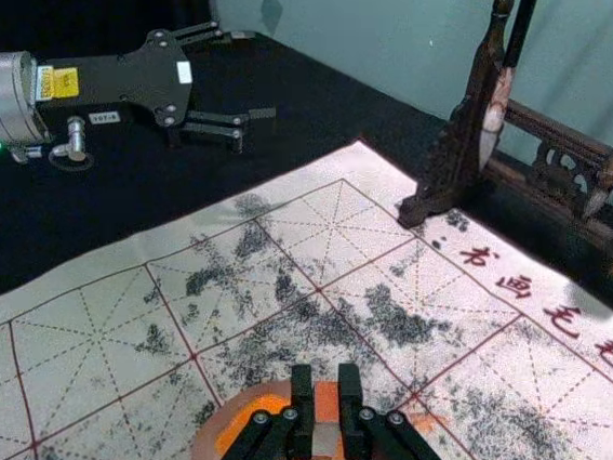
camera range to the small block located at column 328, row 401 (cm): 15.5
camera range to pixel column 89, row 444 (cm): 23.5
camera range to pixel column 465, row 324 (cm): 28.2
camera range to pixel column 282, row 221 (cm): 36.9
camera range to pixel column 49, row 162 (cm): 44.8
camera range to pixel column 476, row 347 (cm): 26.8
